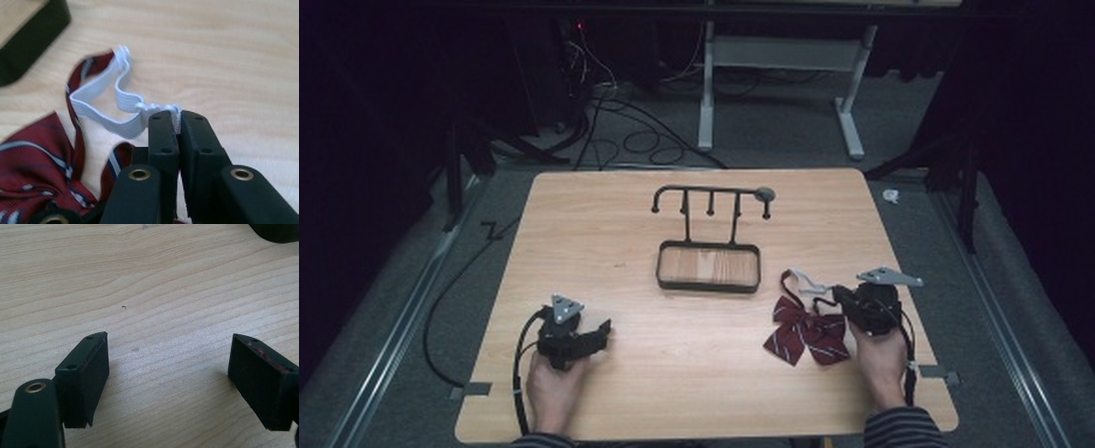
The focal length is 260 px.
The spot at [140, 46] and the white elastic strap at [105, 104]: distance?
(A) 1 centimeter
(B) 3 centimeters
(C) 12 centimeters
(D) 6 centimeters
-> (D) 6 centimeters
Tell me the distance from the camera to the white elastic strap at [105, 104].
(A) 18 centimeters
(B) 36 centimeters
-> (A) 18 centimeters
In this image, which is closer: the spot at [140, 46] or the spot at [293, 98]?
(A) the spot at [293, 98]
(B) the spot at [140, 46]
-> (A) the spot at [293, 98]
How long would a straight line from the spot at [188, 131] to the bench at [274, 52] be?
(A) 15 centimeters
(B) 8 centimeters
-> (A) 15 centimeters
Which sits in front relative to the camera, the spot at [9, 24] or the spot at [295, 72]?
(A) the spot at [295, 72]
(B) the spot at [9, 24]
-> (A) the spot at [295, 72]
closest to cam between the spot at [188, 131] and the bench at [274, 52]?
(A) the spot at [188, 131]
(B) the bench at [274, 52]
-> (A) the spot at [188, 131]
